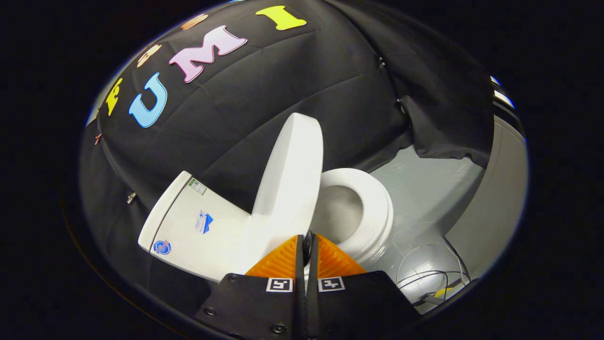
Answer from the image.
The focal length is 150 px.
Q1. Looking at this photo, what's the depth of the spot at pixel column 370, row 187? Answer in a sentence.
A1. That's 341 mm.

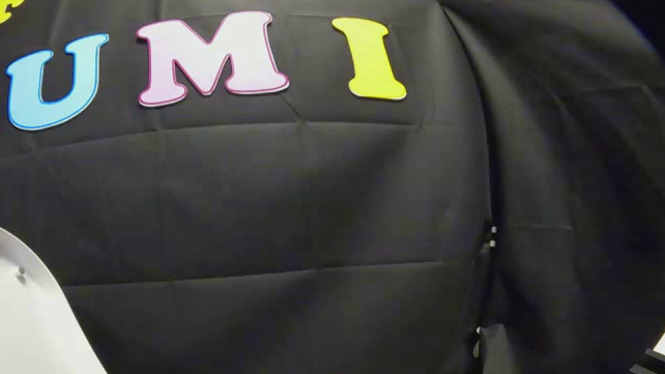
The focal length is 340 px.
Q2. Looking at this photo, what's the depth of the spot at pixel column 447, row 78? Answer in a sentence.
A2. That's 954 mm.

